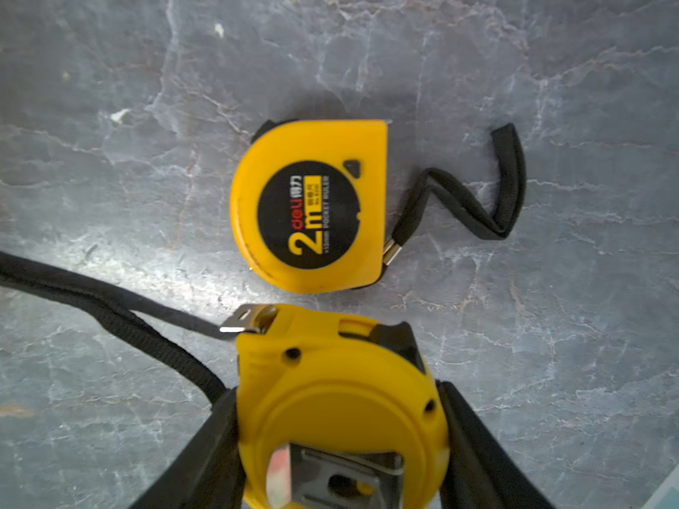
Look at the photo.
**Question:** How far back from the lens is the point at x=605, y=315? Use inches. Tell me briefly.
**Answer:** Maybe 6.3 inches.

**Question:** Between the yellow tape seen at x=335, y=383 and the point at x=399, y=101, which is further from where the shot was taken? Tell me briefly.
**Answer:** The point at x=399, y=101, I'd say.

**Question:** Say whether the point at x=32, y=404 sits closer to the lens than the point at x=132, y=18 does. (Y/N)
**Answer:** N

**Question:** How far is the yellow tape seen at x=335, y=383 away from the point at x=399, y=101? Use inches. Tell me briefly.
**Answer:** Best guess: 4.0 inches.

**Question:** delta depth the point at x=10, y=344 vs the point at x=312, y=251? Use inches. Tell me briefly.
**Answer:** About 1.1 inches.

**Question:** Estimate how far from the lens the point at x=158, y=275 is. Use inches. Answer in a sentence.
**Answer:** The point at x=158, y=275 sits about 5.0 inches away.

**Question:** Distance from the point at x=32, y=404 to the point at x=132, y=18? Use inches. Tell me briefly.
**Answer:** Close to 6.7 inches.

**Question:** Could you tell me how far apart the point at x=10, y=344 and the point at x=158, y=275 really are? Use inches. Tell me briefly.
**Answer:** Somewhere around 2.9 inches.

